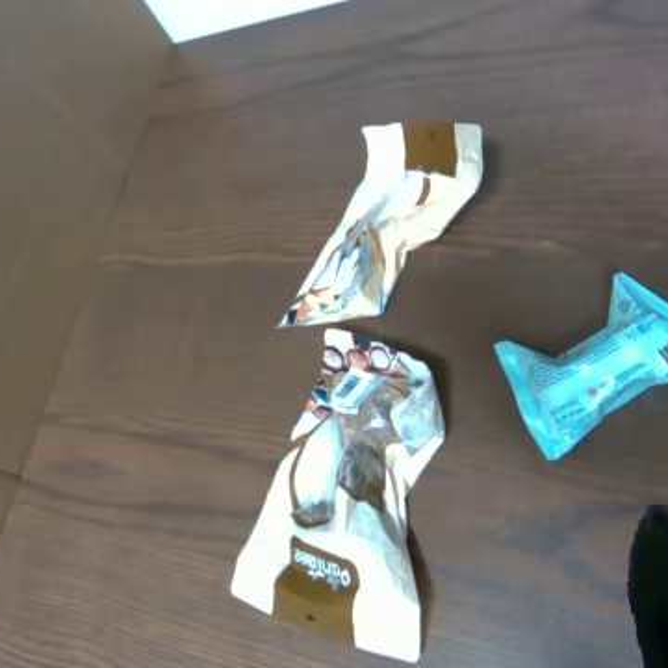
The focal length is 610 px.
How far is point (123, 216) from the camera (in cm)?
72.6
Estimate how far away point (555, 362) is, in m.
0.406
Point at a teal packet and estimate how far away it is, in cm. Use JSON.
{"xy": [644, 353], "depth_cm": 37.6}
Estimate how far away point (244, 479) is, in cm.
51.0
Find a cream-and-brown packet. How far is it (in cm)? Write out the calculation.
Location: (323, 572)
Edges: (319, 631), (419, 363)
Span in the image = sqrt((419 - 319)**2 + (631 - 363)**2) = 286 px
Physical span ~ 20.0 cm
Depth = focal length * physical span / span in the image = 610 * 20.0 / 286 = 42.7 cm
